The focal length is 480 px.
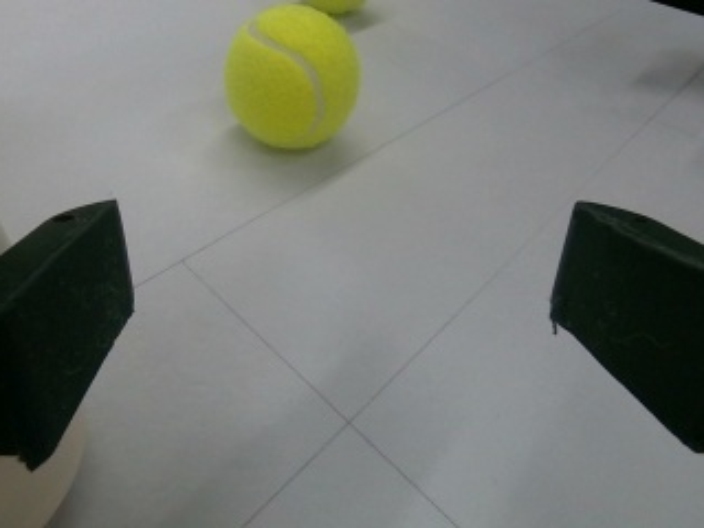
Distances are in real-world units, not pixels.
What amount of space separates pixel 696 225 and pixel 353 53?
19.8 centimetres

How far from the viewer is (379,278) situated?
19.9 cm

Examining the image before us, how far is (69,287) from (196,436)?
3.33 inches

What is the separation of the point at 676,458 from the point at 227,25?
359 millimetres

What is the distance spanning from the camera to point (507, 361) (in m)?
0.182

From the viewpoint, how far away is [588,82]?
0.364 meters

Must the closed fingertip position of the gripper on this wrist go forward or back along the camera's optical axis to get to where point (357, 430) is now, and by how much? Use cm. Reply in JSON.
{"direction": "forward", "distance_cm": 4.5}

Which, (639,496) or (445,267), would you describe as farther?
(445,267)

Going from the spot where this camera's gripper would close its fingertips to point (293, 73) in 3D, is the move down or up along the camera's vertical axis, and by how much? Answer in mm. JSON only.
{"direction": "up", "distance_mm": 77}

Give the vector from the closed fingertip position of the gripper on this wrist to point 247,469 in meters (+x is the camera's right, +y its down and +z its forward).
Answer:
(-0.026, 0.065, 0.030)

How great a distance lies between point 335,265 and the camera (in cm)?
20.0

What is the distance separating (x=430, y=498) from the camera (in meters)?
0.142

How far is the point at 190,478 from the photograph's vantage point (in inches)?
5.22

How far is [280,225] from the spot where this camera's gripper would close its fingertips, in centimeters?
10.7

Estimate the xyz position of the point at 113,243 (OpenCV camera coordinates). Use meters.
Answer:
(-0.045, -0.004, 0.086)

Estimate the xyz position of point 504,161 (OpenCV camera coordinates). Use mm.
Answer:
(85, -57, 276)

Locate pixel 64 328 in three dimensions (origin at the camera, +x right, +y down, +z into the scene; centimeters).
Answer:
(-4.4, 1.0, 7.0)

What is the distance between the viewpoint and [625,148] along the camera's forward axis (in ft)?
1.004

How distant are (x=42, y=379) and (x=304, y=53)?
17.8 centimetres

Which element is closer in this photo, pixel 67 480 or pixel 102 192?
pixel 67 480

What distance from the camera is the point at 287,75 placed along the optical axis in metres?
0.204

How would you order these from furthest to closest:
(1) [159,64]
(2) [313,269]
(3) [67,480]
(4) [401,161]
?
(1) [159,64], (4) [401,161], (2) [313,269], (3) [67,480]

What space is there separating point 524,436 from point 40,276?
151 mm

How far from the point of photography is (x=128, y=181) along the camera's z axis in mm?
213

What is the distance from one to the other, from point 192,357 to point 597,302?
123 mm

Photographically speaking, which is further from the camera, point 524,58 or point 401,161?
point 524,58

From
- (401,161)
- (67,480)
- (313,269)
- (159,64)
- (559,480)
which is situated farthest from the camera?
(159,64)
